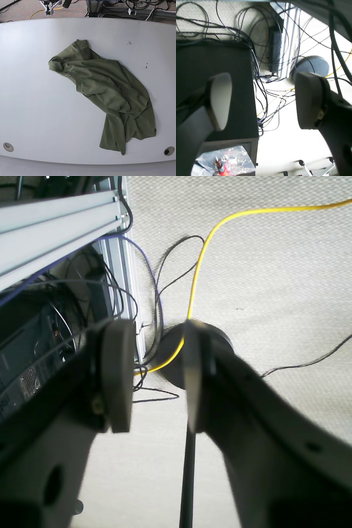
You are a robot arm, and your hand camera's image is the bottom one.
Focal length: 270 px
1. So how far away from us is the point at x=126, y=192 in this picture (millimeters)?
557 millimeters
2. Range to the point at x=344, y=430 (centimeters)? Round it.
87 centimeters
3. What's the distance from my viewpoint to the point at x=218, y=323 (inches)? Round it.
28 inches
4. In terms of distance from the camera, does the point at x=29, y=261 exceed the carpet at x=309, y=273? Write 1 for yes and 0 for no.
0
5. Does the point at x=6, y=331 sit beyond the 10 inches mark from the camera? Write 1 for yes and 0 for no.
1
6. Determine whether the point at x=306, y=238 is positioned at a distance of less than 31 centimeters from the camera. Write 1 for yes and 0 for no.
0
